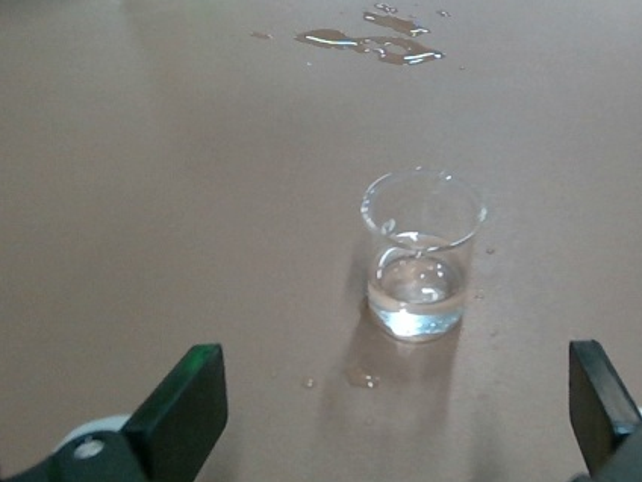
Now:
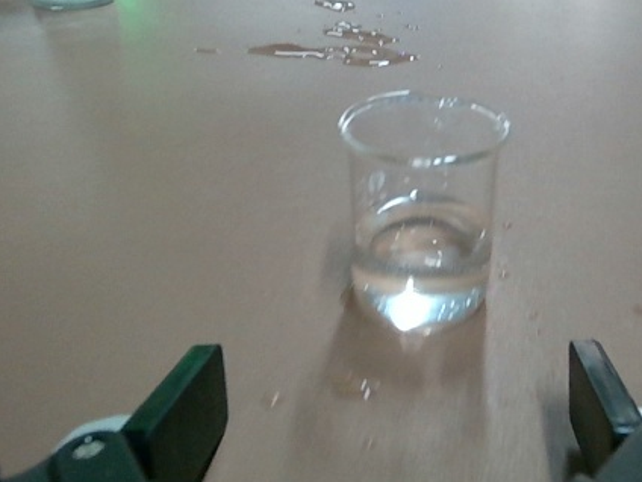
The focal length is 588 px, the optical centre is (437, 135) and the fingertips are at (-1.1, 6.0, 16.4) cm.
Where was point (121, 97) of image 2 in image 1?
[190, 90]
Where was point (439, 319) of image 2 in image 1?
[427, 331]
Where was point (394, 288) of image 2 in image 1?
[394, 308]
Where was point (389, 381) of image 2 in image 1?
[387, 375]
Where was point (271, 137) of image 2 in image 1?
[313, 143]
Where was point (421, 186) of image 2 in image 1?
[421, 230]
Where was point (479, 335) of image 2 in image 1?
[453, 346]
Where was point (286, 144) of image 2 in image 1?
[325, 153]
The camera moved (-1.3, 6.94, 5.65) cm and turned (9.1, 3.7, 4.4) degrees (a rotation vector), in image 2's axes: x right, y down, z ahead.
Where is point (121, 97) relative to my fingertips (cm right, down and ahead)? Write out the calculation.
Match in image 1: (190, 90)
Lens distortion: small
Corrected for the turn = (190, 90) rotated by (-9.1, -3.7, -4.4) degrees = (144, 205)
Shift in y = 205 − 97 = 108 px
Pixels from centre = 205 − 135 = 70 px
Depth = (focal length × move down − pixels from centre × move ahead) ÷ shift = (588 × 6.94 − 70 × 5.65) ÷ 108 = (4080.72 − 395.5) ÷ 108 = 3685.22 ÷ 108 = 34.1 cm
Right of the camera ≈ -18.5 cm
Down from the camera ≈ -2.2 cm
Offset = (right, down, depth) − fingertips = (-18.5, -2.2, 34.1) − (-1.1, 6.0, 16.4) = (-17.4, -8.2, 17.7) cm
Between the fingers? no
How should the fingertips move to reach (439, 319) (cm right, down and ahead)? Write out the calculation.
Match in image 1: (427, 331)
Lens distortion: small
Corrected for the turn = (427, 331) rotated by (-9.1, -3.7, -4.4) degrees = (407, 444)
Shift in y = 444 − 319 = 125 px
Pixels from centre = 444 − 135 = 309 px
Depth = (focal length × move down − pixels from centre × move ahead) ÷ shift = (588 × 6.94 − 309 × 5.65) ÷ 125 = (4080.72 − 1745.85) ÷ 125 = 2334.87 ÷ 125 = 18.7 cm
Right of the camera = (x − centre x) × depth ÷ focal length = (439 − 437) × 18.7 ÷ 588 = 0.1 cm
Down from the camera = (y − centre y) × depth ÷ focal length = (319 − 135) × 18.7 ÷ 588 = 5.9 cm
Offset = (right, down, depth) − fingertips = (0.1, 5.9, 18.7) − (-1.1, 6.0, 16.4) = (1.2, -0.1, 2.3) cm
Between the fingers? no
